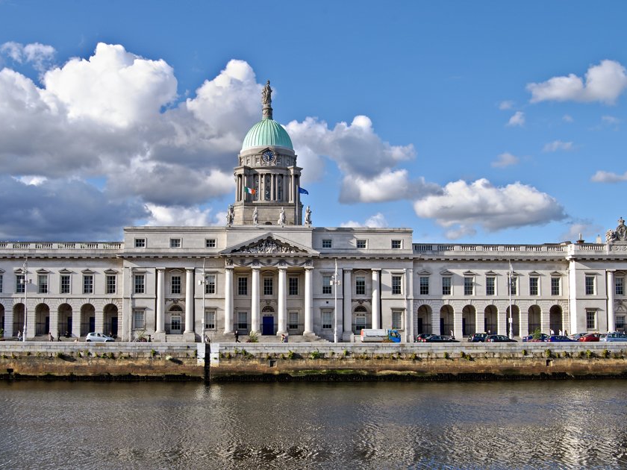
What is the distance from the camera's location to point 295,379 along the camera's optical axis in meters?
53.7

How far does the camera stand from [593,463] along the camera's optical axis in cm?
3339

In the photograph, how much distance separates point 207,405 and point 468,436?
14.5 metres

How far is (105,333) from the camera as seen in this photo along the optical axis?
74.1 meters

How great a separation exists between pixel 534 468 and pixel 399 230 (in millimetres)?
44144

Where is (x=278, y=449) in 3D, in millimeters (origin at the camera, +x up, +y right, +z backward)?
(-9079, -1504, -34160)

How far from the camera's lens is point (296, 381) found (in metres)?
53.5

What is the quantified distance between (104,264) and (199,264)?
353 inches

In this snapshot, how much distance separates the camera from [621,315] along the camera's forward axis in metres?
76.8

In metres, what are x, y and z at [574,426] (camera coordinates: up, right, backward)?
(-9.32, 12.67, -40.21)

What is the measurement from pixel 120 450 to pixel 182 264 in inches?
1569

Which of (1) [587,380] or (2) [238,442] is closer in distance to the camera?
(2) [238,442]

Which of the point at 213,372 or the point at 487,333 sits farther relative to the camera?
the point at 487,333

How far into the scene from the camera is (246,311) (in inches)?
2904

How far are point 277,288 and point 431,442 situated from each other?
129ft

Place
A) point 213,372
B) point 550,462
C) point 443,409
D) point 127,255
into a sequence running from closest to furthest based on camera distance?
1. point 550,462
2. point 443,409
3. point 213,372
4. point 127,255

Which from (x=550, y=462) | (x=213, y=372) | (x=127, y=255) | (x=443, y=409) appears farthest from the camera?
(x=127, y=255)

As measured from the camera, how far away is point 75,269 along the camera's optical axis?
241ft

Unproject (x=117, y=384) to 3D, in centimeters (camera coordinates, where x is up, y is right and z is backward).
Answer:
(-973, -1272, -5184)

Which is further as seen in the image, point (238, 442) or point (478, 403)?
point (478, 403)

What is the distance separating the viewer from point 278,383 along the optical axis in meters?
52.8

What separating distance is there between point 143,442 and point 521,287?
49.8 meters

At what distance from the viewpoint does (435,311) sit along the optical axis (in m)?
76.0
